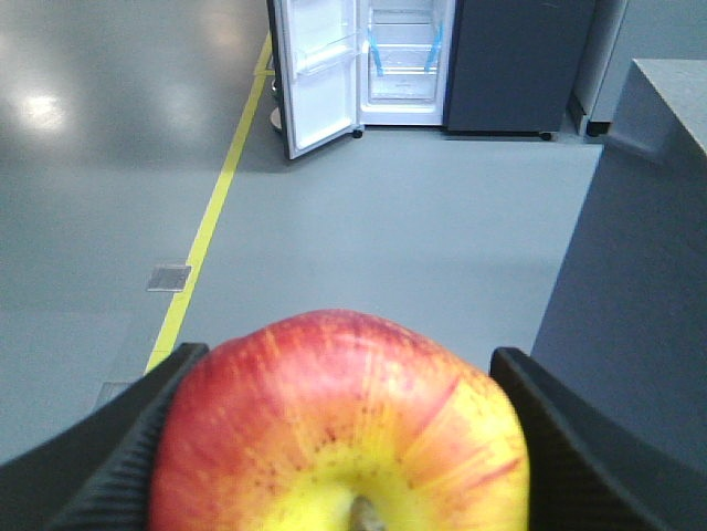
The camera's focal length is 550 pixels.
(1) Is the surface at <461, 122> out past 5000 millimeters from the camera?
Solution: nope
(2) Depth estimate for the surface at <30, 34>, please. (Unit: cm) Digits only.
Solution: 323.9
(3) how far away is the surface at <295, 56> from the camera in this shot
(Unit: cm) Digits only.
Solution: 188.3
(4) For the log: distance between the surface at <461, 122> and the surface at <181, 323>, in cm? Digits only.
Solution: 139.3
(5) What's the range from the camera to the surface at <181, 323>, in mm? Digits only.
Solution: 1603
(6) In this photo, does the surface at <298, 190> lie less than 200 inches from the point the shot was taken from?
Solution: yep
